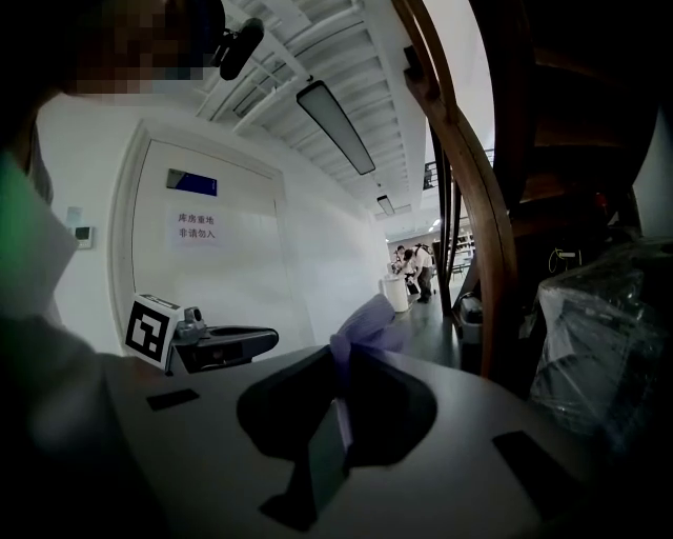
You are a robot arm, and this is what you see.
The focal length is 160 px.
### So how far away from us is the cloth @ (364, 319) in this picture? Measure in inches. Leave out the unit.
4.2

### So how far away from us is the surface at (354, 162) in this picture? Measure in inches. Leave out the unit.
57.0

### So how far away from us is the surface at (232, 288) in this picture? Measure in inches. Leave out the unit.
29.4

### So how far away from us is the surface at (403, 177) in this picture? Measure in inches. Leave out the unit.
98.3

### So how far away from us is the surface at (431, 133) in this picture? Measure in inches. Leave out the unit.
32.9

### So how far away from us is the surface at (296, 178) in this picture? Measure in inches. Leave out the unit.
55.4

